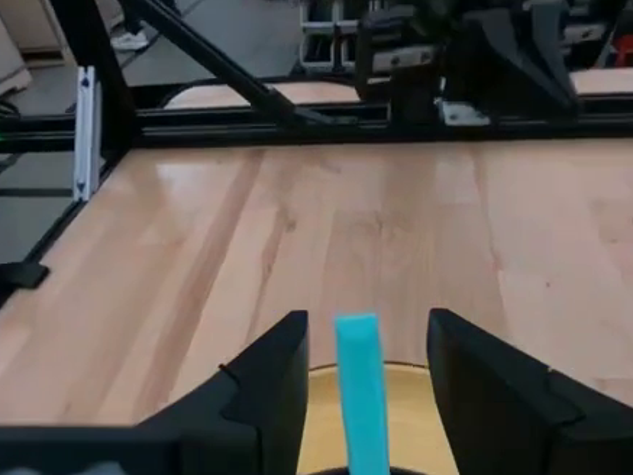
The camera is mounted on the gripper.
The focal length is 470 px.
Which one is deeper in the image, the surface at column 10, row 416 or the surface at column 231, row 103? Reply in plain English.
the surface at column 231, row 103
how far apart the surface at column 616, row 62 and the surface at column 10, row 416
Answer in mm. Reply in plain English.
My estimate is 2596mm.
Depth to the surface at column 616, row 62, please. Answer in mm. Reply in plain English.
Maybe 2150mm.
